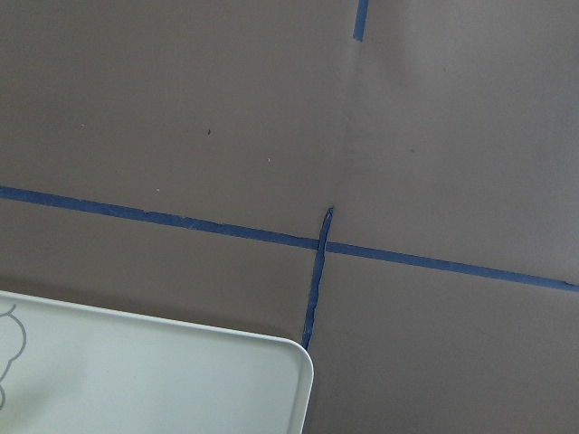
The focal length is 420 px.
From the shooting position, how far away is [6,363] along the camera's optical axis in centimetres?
34.9

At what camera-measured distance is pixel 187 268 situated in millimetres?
383

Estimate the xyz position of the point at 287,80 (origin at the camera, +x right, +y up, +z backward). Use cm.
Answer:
(-0.3, 13.3, -40.2)

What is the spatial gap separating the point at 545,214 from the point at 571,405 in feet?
0.730

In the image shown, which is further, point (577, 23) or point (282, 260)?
point (577, 23)

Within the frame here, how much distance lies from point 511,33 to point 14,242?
533mm

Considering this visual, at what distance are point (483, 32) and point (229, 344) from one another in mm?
416

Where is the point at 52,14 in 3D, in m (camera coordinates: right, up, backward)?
(-0.202, 0.175, -0.357)

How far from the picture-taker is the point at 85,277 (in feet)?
1.194

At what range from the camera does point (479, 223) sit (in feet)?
1.478

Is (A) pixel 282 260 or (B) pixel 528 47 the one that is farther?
(B) pixel 528 47

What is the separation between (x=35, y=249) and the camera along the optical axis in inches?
13.99

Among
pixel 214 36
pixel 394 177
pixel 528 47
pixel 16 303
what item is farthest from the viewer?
pixel 528 47

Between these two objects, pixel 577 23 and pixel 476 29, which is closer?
pixel 476 29

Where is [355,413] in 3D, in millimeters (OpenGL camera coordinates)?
(66, -194, -420)

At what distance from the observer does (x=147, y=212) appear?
37.5 cm

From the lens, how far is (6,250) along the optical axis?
1.150 feet

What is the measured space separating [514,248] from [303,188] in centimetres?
24.6

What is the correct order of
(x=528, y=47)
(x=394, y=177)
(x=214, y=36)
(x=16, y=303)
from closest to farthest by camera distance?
1. (x=16, y=303)
2. (x=214, y=36)
3. (x=394, y=177)
4. (x=528, y=47)

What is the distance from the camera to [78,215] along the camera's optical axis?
362 millimetres

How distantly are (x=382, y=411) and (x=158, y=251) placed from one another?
273mm

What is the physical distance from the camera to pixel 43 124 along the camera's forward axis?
1.168 ft

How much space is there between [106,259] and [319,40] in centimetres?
28.6
